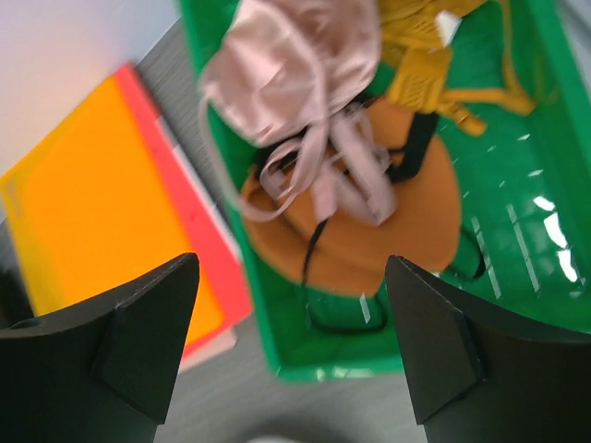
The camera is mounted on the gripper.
Question: Give me the fingertip distance to the pink bra @ x=286, y=65.
[1] 8.3 in
[2] 87.0 in
[3] 18.2 in
[4] 39.7 in
Answer: 1

